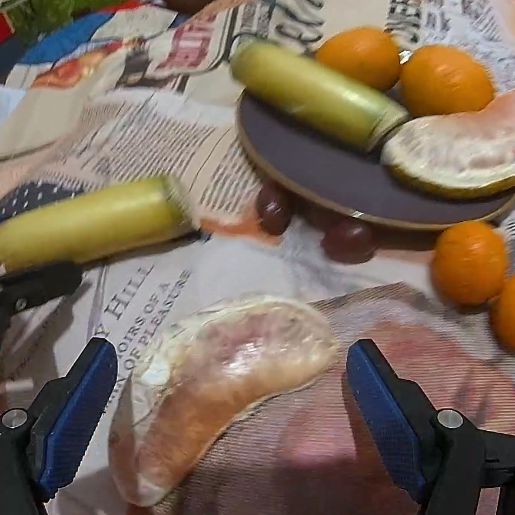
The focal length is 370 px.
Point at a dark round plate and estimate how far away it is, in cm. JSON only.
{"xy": [334, 180], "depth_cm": 19.0}
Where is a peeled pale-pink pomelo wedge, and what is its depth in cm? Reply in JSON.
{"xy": [222, 381], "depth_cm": 12.9}
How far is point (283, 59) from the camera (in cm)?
20.2
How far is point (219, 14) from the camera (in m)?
0.333
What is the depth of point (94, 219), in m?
0.171
